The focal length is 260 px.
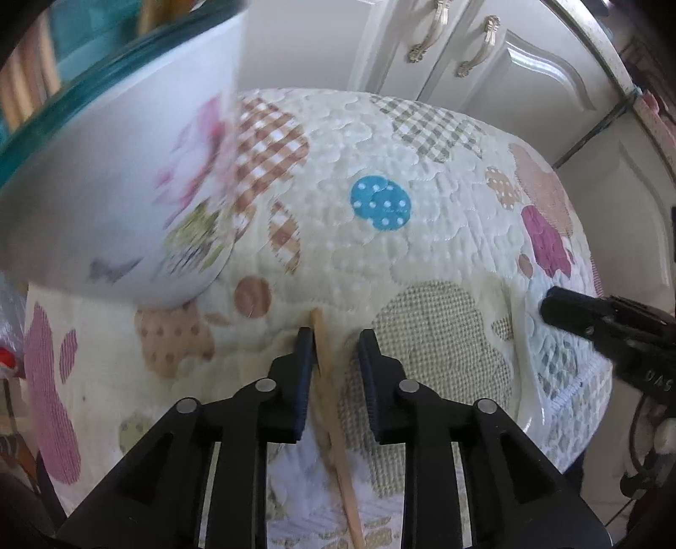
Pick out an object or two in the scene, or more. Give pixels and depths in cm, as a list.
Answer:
- quilt [338, 169]: 16.2 cm

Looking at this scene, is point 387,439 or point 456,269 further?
point 456,269

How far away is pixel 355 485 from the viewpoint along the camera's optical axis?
0.102 m

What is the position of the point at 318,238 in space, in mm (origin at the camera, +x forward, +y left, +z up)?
(143, 9, 21)

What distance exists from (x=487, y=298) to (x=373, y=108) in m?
0.179

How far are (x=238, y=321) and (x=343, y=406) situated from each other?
0.066 meters

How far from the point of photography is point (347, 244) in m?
0.145

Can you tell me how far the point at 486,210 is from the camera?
181mm

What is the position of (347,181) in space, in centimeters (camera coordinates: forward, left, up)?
(16.0, -0.9, 6.1)

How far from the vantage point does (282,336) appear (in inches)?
4.82

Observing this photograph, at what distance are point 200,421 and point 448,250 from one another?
0.162 m

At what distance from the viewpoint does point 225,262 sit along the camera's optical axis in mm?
127

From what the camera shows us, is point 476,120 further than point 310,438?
Yes

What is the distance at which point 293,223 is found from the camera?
0.143 m

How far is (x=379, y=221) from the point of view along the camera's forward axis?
0.154m

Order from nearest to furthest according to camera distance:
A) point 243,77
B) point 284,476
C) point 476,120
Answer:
point 284,476, point 243,77, point 476,120

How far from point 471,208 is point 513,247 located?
4.9cm

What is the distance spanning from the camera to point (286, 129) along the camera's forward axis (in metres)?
0.166
